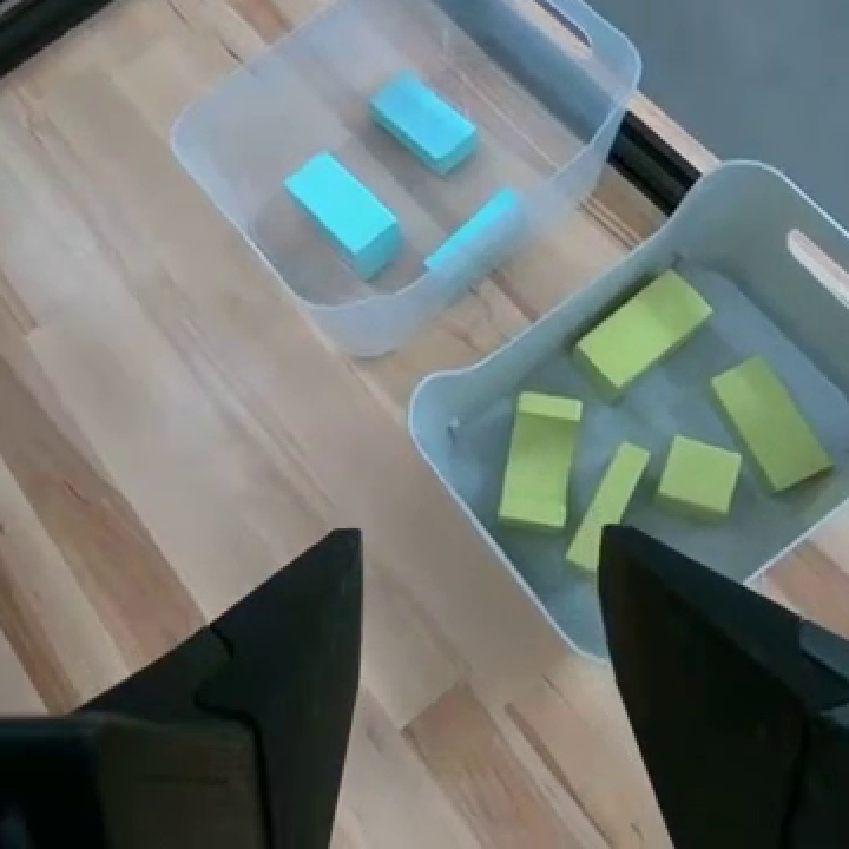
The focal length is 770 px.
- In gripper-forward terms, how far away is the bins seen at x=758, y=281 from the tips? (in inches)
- Around 11.0 in forward.
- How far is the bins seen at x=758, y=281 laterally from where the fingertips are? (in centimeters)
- 15.6 cm to the right, roughly.
